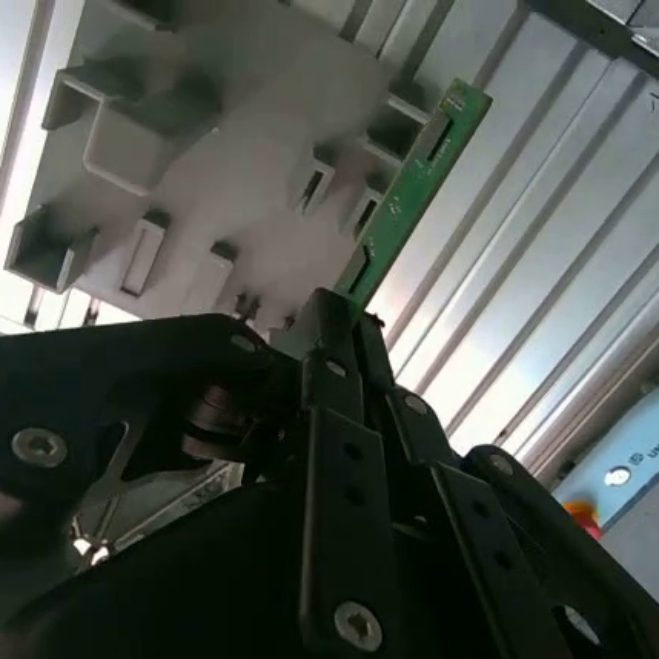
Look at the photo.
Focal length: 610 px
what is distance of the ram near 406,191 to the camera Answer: 0.163m.
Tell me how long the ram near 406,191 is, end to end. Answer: 0.062m.
